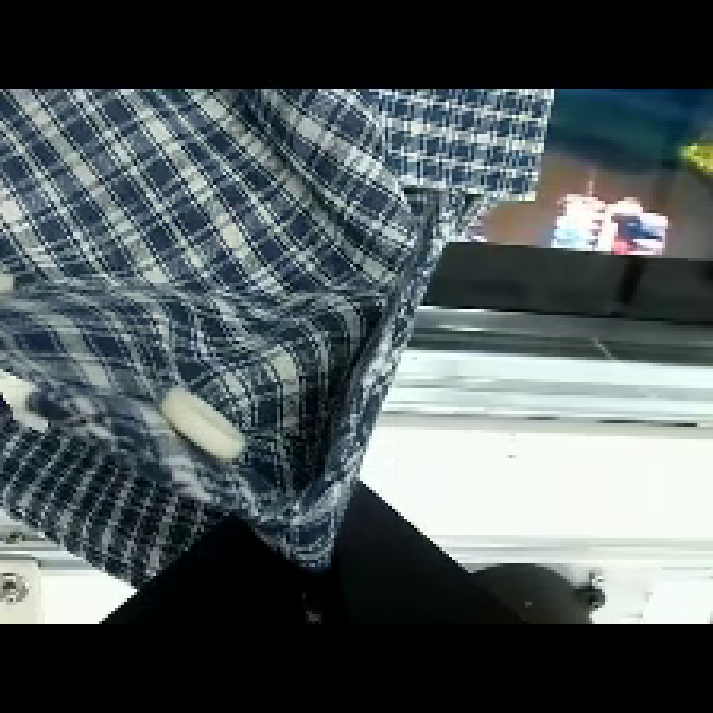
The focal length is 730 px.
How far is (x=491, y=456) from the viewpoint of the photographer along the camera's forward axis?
425 mm

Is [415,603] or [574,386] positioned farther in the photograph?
[574,386]

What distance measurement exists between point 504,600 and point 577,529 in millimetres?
385

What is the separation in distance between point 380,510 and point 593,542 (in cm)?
37.5

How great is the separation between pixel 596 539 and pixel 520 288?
173 mm

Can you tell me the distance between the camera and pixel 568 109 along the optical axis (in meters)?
0.347

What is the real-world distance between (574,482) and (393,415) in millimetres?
120

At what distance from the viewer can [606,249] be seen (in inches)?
14.86

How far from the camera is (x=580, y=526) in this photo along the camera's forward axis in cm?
44.7

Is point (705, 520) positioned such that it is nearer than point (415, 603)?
No

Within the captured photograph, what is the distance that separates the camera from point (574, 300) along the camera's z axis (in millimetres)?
391

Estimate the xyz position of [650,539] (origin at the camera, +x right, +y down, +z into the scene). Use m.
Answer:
(0.212, 0.089, 0.453)

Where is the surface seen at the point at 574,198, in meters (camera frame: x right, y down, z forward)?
(0.133, -0.099, 0.366)

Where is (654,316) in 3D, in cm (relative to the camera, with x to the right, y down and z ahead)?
(18.7, -4.3, 39.6)

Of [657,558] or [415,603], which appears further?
[657,558]

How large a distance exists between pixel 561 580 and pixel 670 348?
156mm

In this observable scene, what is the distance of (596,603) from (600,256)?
219 mm

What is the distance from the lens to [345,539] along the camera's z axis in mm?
109

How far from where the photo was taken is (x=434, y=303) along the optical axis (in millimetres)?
386

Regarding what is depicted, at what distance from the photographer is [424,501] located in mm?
434

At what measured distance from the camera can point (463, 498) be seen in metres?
0.435
